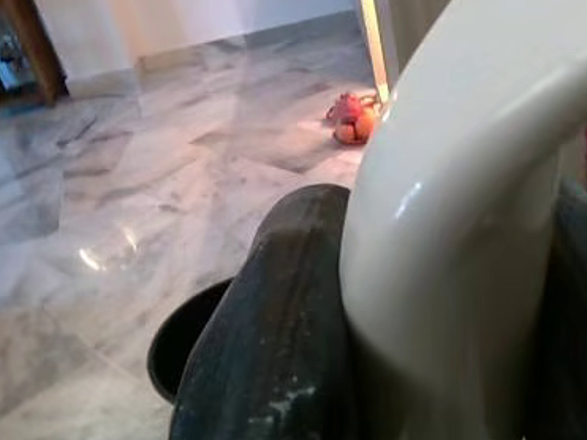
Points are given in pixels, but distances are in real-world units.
[INFO] est. distance the point at (x=535, y=322) to the point at (x=163, y=367): 91.7 cm.
[INFO] est. distance the point at (x=410, y=288) to the point at (x=375, y=279): 0.3 cm.
[INFO] est. distance the point at (x=340, y=290) to the point at (x=355, y=247): 0.6 cm.
[INFO] the point at (x=340, y=290) camera range: 6.5 cm.
